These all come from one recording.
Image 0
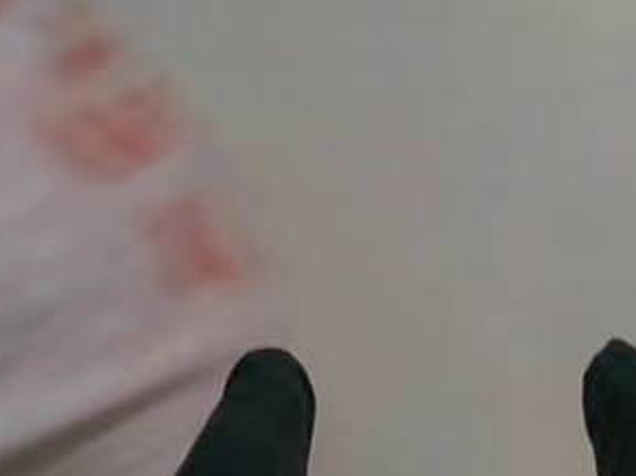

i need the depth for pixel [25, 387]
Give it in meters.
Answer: 0.319
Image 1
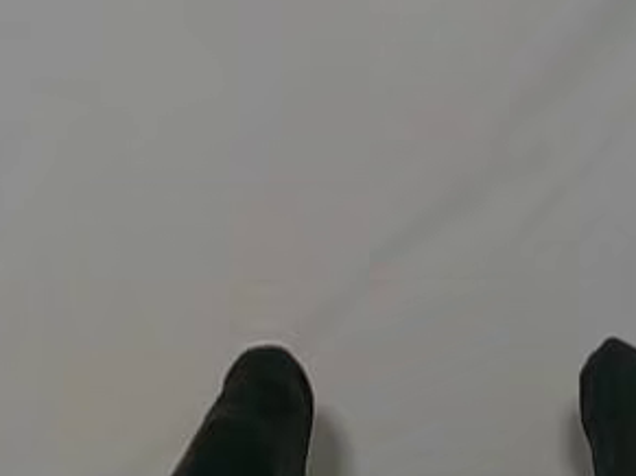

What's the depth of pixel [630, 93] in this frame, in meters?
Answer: 0.160
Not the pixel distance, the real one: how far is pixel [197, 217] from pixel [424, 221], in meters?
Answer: 0.042
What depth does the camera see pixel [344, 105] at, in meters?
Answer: 0.172
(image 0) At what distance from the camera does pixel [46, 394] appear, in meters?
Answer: 0.326
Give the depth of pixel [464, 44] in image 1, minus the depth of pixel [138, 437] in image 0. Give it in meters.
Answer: -0.187
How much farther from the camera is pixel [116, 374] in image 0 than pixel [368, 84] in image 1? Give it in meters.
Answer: 0.182
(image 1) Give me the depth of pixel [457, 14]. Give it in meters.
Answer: 0.178
